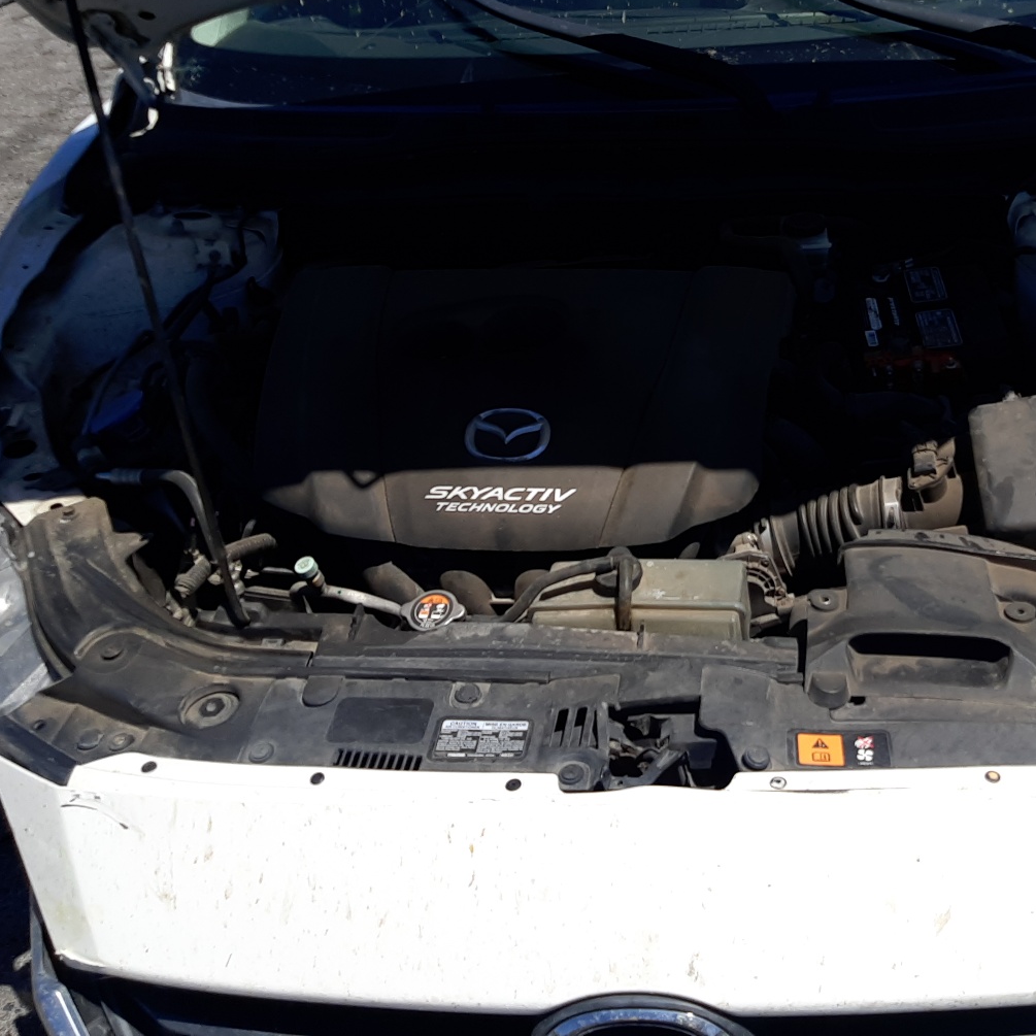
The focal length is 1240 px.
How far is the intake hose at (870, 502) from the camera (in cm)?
122.2
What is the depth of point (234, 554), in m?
1.194
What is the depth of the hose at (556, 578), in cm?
114.2
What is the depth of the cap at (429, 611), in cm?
113.8
